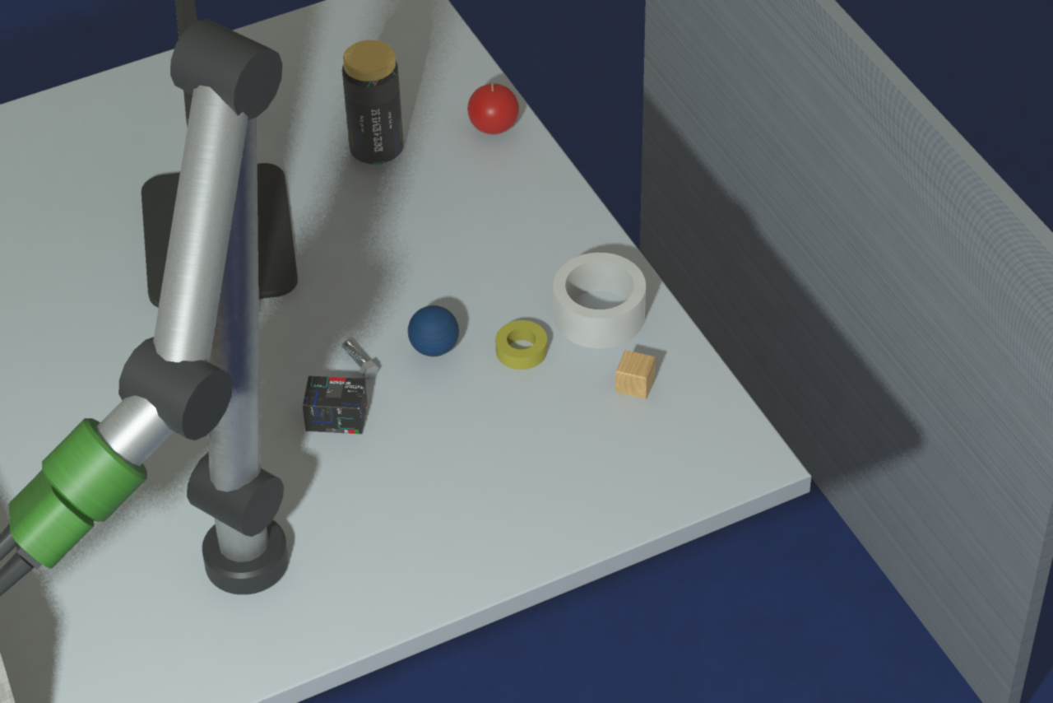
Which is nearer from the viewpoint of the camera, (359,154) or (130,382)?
(130,382)

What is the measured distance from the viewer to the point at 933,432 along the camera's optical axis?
304.2cm

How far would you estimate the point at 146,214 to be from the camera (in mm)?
2840

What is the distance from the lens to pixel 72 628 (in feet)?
8.019

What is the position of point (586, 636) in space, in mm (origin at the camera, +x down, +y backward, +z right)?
(382, -3265, 81)

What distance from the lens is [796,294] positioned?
3.277 m

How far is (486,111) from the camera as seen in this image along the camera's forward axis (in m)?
2.898

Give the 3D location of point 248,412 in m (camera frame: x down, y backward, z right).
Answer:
(0.058, -2.318, -0.264)

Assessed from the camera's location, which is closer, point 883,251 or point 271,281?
point 271,281

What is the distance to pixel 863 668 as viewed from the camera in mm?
3223

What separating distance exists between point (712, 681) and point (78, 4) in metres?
1.757

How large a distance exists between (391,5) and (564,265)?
0.567m

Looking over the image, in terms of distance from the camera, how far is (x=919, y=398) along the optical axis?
3.044 m

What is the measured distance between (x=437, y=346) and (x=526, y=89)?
56.83 inches

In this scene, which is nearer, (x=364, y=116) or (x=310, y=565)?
(x=310, y=565)

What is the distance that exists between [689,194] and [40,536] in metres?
1.656

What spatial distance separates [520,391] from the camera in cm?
265.3
